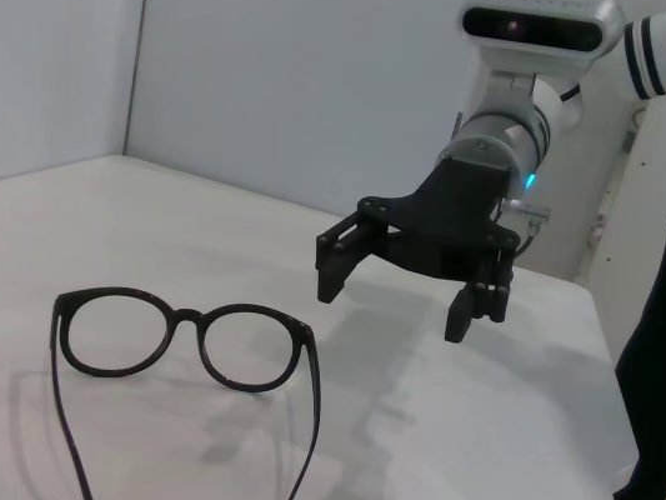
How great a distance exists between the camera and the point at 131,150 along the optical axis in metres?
0.942

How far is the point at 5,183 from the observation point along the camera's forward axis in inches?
28.70

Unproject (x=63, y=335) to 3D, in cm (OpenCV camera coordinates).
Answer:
(-15.6, 5.0, 44.3)

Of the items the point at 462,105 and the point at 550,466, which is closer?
the point at 550,466

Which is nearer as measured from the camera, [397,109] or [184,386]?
[184,386]

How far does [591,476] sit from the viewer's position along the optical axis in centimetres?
46.0

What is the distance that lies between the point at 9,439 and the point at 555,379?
1.291 feet

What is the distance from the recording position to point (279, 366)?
505mm

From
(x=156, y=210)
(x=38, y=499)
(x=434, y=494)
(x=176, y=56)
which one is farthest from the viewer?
(x=176, y=56)

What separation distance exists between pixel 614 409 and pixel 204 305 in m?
0.313

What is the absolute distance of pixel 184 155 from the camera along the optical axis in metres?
0.931

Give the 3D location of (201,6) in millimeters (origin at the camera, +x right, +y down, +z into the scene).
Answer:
(-150, -279, 885)

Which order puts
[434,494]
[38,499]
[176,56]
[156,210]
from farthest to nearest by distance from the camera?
[176,56] → [156,210] → [434,494] → [38,499]

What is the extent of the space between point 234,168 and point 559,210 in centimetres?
120.9

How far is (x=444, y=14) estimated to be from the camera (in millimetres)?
830

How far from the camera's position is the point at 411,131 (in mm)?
868

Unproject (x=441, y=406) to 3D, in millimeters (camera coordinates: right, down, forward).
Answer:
(72, 104, 503)

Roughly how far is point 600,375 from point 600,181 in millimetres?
1418

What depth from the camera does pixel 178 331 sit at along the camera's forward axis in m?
0.522

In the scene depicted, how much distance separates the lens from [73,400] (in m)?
0.415

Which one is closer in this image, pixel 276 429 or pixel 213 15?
pixel 276 429

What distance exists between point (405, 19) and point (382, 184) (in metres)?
0.183

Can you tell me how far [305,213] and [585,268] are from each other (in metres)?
1.284
